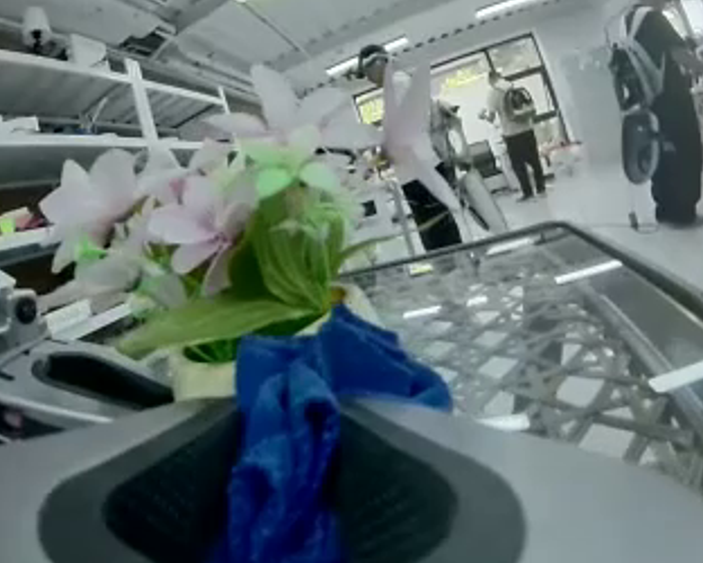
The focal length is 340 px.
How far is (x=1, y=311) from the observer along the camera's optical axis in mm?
132

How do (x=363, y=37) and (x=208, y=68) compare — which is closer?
(x=208, y=68)

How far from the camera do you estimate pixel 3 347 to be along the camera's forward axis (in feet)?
0.403

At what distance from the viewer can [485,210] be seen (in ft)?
5.654

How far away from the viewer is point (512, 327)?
0.913 feet

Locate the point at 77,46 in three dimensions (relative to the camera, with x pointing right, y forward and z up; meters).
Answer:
(-1.463, 1.204, 1.268)

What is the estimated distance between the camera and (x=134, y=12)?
1652mm

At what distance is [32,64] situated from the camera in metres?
0.930

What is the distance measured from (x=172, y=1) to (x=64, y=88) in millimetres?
1565

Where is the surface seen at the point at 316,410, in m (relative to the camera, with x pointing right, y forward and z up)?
(-0.009, 0.101, -0.039)

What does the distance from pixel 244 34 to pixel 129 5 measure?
1.715m

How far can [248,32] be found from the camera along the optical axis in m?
3.022

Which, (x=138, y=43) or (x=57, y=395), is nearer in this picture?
(x=57, y=395)

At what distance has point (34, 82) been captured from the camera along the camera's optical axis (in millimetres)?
1075

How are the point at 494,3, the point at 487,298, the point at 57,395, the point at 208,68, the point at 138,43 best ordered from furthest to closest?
the point at 494,3 → the point at 208,68 → the point at 138,43 → the point at 487,298 → the point at 57,395

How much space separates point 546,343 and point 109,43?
321.4 centimetres

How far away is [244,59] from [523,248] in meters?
4.494

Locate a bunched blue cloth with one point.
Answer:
(282,444)
